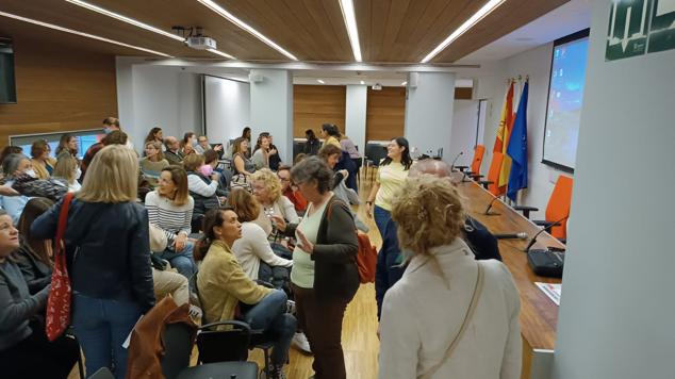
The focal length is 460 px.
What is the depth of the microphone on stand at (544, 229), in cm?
318.2
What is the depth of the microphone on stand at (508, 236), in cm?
358.0
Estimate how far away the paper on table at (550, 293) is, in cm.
253.9
